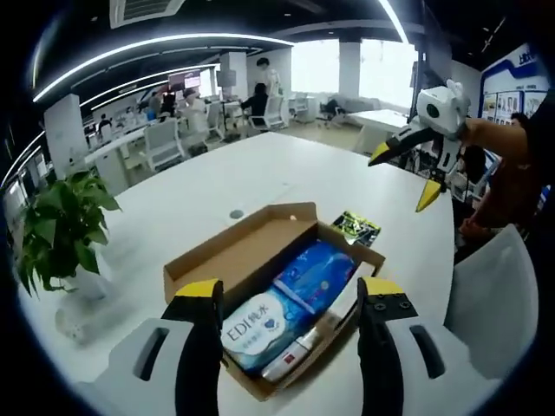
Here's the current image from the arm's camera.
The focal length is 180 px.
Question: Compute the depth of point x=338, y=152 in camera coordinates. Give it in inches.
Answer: 35.2 inches.

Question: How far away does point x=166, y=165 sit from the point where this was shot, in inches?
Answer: 76.9 inches.

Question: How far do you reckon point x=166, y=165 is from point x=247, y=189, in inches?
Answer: 77.1 inches.

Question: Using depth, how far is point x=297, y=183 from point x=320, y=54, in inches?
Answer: 214.3 inches.

